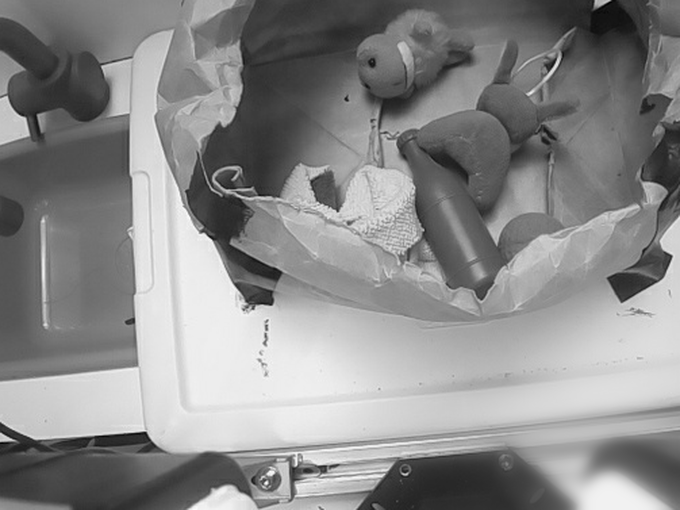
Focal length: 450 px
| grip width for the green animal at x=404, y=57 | 0.041 m. |
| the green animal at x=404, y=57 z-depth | 0.252 m. |
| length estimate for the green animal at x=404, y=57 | 0.062 m. |
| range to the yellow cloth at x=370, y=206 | 0.243 m. |
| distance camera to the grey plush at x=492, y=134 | 0.246 m. |
